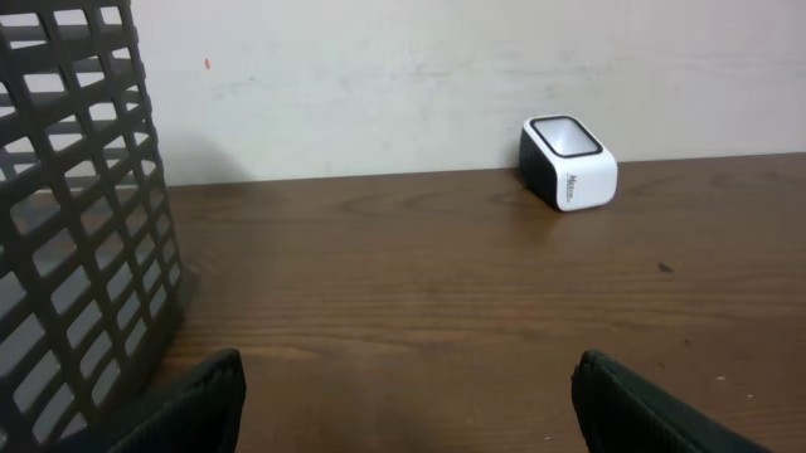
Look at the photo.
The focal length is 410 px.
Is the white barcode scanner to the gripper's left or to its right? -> Right
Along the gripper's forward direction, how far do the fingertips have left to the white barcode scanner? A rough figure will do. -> 390 mm
